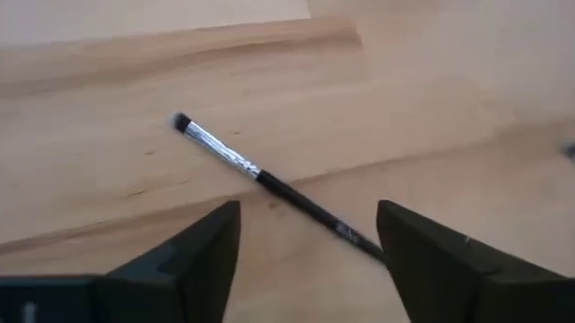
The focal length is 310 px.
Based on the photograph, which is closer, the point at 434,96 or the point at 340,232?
the point at 340,232

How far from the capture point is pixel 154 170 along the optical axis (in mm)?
139

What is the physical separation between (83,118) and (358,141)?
13.3 centimetres

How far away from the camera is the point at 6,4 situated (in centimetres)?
14.5

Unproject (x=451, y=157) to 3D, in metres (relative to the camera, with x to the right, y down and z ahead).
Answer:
(0.091, -0.002, 0.173)

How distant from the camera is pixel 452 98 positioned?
0.606 feet

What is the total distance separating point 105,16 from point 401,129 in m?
0.165

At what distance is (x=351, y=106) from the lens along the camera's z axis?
0.555 ft

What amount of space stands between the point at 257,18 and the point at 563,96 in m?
0.204

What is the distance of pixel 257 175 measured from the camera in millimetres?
147

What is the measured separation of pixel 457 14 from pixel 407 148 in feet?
0.356

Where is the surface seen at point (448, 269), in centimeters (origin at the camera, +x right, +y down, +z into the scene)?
(3.6, 2.4, 6.9)

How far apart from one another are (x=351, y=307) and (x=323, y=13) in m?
0.159

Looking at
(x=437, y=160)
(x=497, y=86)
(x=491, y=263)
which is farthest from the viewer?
(x=497, y=86)

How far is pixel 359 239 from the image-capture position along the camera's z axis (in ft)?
0.485

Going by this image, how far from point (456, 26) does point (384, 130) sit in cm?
9.8

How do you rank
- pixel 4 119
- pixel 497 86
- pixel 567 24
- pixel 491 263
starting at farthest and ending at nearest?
pixel 567 24, pixel 497 86, pixel 4 119, pixel 491 263

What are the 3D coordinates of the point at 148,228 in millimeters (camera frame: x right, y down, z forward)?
(-60, 29, 132)

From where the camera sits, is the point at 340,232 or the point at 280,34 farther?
the point at 280,34

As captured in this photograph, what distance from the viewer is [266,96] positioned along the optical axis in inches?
6.32

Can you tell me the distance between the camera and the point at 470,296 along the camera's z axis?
0.063 metres

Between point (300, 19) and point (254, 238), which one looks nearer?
point (254, 238)

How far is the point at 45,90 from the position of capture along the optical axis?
0.138m
